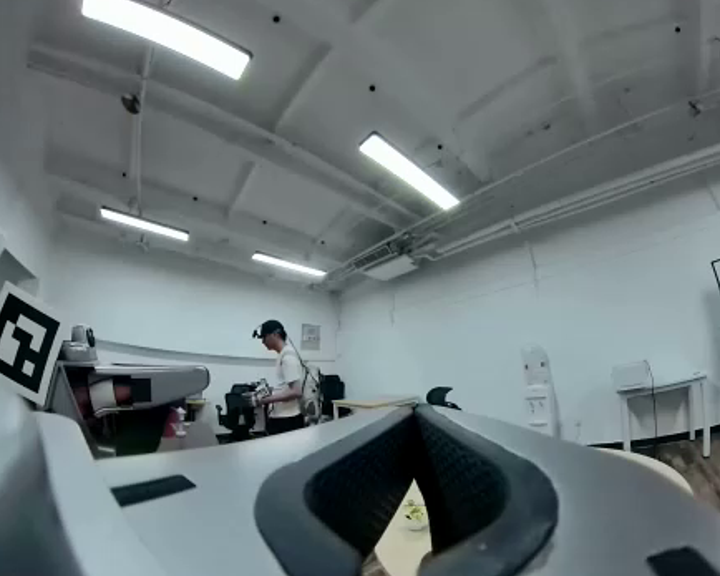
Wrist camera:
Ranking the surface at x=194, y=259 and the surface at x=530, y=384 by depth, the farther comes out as the surface at x=194, y=259.
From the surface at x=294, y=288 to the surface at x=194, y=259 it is 1.91 meters.
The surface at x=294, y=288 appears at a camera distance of 5.17 meters.
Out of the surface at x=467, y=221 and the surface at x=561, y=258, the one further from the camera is the surface at x=467, y=221.
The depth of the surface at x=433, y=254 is 3.47 meters.
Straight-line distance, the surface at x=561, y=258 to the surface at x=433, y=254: 1.73 meters.
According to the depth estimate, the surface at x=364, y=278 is 5.24 meters from the camera.
